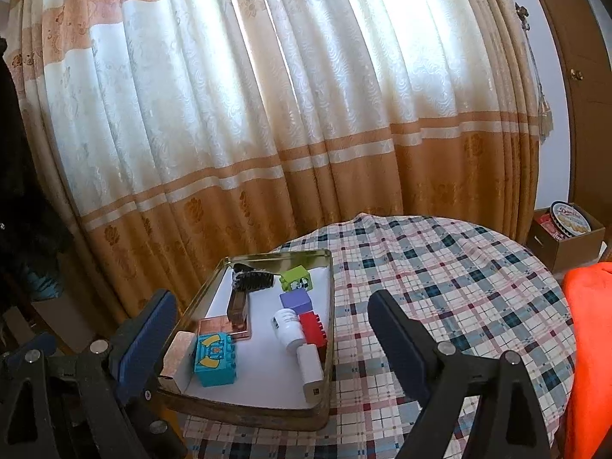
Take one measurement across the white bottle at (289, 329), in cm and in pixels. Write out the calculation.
Real size: about 3.2 cm
Edge pixels: (275, 335), (301, 326)
Size in the image = sqrt((301 - 275)^2 + (335 - 326)^2) = 28 px
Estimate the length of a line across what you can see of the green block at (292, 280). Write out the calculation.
Real size: about 4.7 cm
Edge pixels: (281, 284), (310, 276)
Size in the image = sqrt((310 - 281)^2 + (284 - 276)^2) = 30 px
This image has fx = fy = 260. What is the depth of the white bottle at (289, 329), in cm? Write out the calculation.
Distance from the camera = focal length * real size / size in the image = 260 * 3.2 / 28 = 29.7 cm
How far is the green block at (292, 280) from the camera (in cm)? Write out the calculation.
Distance from the camera = focal length * real size / size in the image = 260 * 4.7 / 30 = 40.7 cm
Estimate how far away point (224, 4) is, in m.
0.561
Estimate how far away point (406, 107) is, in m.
0.604
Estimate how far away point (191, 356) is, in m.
0.279
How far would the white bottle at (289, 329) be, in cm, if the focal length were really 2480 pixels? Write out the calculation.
Distance from the camera = focal length * real size / size in the image = 2480 * 3.2 / 28 = 283.4 cm
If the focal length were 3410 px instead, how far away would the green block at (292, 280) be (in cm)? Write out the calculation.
Distance from the camera = focal length * real size / size in the image = 3410 * 4.7 / 30 = 534.2 cm
